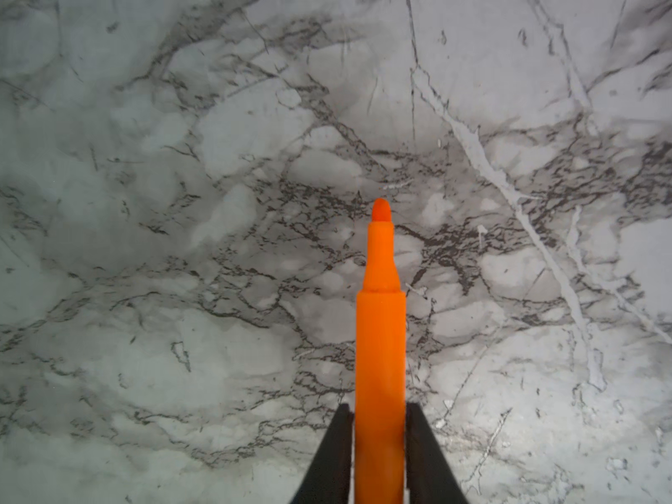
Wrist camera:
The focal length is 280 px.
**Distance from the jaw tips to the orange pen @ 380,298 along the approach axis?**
6 millimetres

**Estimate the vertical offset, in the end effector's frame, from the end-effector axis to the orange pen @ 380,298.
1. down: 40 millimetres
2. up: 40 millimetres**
2. up: 40 millimetres

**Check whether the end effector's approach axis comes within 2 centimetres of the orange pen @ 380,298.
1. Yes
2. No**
2. No

